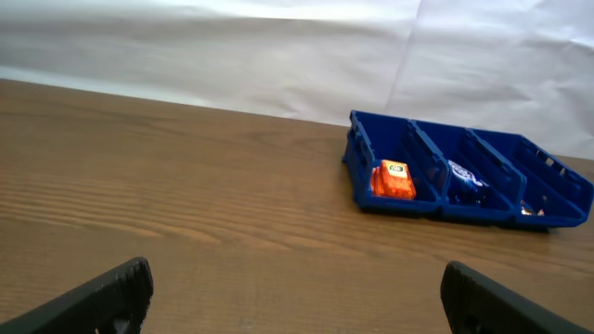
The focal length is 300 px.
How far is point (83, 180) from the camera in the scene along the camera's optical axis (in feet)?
1.198

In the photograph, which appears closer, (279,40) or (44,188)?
(44,188)

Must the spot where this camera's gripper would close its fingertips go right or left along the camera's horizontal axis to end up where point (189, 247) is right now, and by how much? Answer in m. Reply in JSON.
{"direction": "left", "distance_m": 0.103}

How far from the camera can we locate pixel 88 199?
0.340 metres

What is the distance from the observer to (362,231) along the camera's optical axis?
1.194ft

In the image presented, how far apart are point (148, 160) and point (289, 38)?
0.316 m

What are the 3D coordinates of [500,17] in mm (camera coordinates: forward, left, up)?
(509, -359, 258)

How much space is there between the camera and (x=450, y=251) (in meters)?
0.357

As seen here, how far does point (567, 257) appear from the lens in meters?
0.381

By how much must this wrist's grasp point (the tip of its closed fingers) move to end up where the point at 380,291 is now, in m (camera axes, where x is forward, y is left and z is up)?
(0.197, -0.088, -0.086)

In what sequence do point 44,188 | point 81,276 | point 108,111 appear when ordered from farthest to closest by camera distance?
point 108,111 > point 44,188 > point 81,276

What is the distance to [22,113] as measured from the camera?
1.564 feet

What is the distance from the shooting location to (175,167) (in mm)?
417

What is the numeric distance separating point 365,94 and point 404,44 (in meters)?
0.108

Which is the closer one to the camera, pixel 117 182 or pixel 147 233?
pixel 147 233

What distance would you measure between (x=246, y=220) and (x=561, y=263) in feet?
1.282

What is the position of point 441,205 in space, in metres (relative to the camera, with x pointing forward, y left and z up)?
(0.374, -0.188, -0.047)

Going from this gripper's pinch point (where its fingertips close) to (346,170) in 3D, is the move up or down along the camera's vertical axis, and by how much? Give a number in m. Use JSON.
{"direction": "up", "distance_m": 0.032}

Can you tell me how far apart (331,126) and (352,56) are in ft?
0.461

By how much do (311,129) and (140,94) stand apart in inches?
13.58

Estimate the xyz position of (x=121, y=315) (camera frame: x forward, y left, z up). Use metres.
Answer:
(0.088, 0.050, -0.043)

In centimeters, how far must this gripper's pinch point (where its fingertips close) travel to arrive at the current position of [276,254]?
22.5

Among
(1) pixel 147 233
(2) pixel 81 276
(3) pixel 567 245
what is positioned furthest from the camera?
(3) pixel 567 245

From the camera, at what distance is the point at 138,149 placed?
0.439m

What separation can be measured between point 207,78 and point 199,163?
8.60 inches

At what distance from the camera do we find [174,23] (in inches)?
20.64

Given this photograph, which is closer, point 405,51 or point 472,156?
point 472,156
